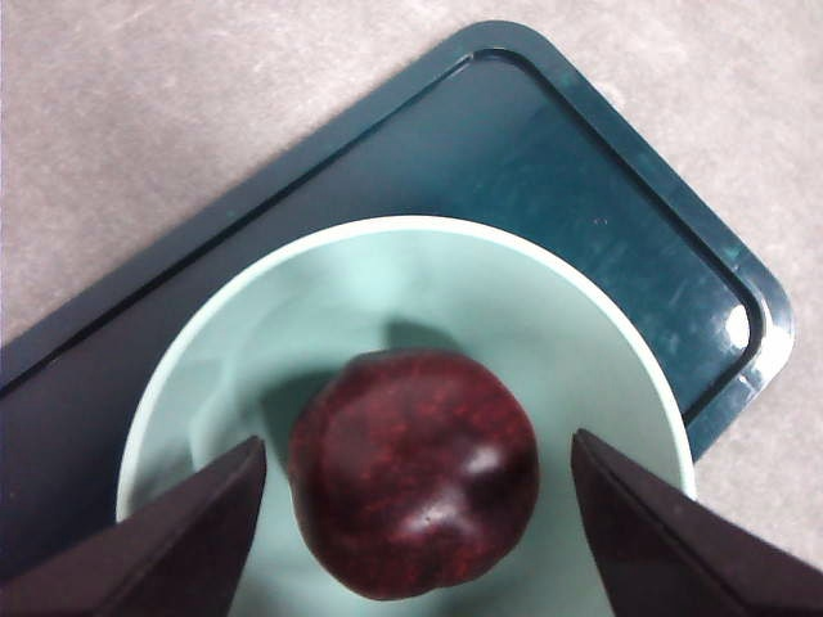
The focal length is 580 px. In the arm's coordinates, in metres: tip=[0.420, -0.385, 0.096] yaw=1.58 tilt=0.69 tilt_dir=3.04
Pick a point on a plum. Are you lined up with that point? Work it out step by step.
Plum: at (414, 471)
Where the gripper would land if lowered straight down: (425, 449)
Offset right in the image ≈ -0.003 m
Offset up in the image ≈ -0.004 m
Image right, in the arm's axes = (cos(yaw), sin(yaw)) = (cos(1.58), sin(1.58)) = (-0.009, 1.000)
Image up, in the arm's axes = (-sin(yaw), cos(yaw)) = (-1.000, -0.009)
Move = offset right * image right + offset up * image up = -0.003 * (-0.009, 1.000) + (-0.004) * (-1.000, -0.009) = (0.004, -0.003) m
Goal = tip + move = (0.420, -0.385) + (0.004, -0.003) = (0.424, -0.388) m
Length of the move = sqrt(0.004^2 + (-0.003)^2) = 0.005 m
Lined up (within 0.02 m)? 0.005 < 0.02, so yes
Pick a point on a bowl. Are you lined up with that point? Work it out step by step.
Bowl: at (606, 348)
Where the gripper would land if lowered straight down: (425, 449)
Offset right in the image ≈ 0.045 m
Offset up in the image ≈ 0.025 m
Image right, in the arm's axes = (cos(yaw), sin(yaw)) = (cos(1.58), sin(1.58)) = (-0.009, 1.000)
Image up, in the arm's axes = (-sin(yaw), cos(yaw)) = (-1.000, -0.009)
Move = offset right * image right + offset up * image up = 0.045 * (-0.009, 1.000) + 0.025 * (-1.000, -0.009) = (-0.025, 0.045) m
Goal = tip + move = (0.420, -0.385) + (-0.025, 0.045) = (0.395, -0.340) m
Length of the move = sqrt((-0.025)^2 + 0.045^2) = 0.051 m
Lined up (within 0.02 m)? 0.051 >= 0.02, so no
